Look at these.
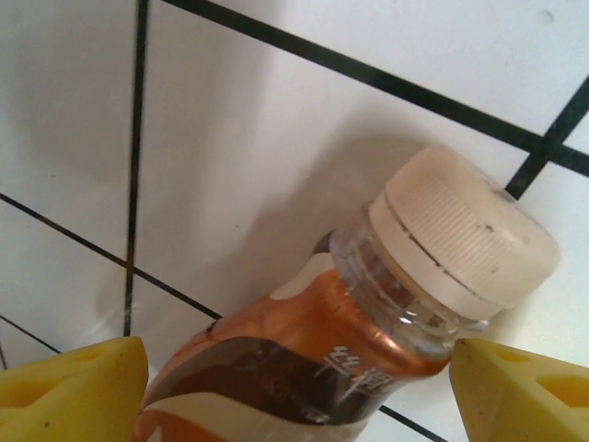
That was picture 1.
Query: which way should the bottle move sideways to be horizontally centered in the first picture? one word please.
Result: left
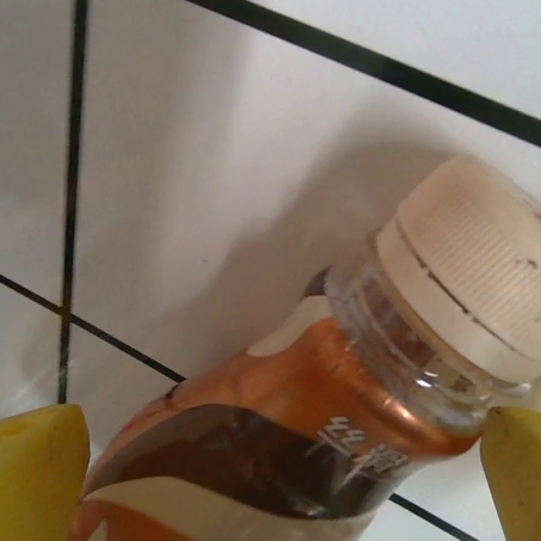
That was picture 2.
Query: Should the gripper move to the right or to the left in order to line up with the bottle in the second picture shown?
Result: right
